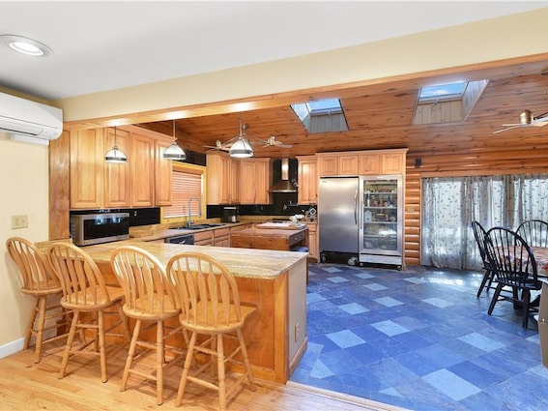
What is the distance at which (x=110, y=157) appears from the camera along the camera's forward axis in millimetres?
3004

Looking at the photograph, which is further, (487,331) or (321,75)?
(487,331)

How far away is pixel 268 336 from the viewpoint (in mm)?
2069

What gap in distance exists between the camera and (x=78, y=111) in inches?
103

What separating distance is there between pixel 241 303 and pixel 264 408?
0.67 metres

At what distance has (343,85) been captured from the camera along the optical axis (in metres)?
1.72

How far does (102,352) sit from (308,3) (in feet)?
8.29

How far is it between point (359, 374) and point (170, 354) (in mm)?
1518

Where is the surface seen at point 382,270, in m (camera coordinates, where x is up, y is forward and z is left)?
(-1.20, 5.21, -2.00)

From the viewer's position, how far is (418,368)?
2197 millimetres

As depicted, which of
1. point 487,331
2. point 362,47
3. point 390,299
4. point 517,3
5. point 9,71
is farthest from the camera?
point 390,299

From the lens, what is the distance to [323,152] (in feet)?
18.6

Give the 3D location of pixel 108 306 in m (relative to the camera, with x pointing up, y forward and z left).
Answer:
(-0.72, 2.05, 1.18)

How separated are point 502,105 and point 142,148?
470 cm

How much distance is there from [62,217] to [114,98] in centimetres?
130

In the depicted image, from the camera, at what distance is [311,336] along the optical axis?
2732 mm

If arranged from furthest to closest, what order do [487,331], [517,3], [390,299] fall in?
[390,299] → [487,331] → [517,3]

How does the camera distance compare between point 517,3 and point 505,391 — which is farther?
point 505,391

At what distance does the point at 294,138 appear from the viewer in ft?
17.1

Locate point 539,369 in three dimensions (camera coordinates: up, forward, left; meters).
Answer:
(-1.27, 2.16, -2.05)

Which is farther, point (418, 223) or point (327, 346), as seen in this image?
point (418, 223)

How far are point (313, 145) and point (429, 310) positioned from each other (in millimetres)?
3380

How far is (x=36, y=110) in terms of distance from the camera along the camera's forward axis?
2.39 metres
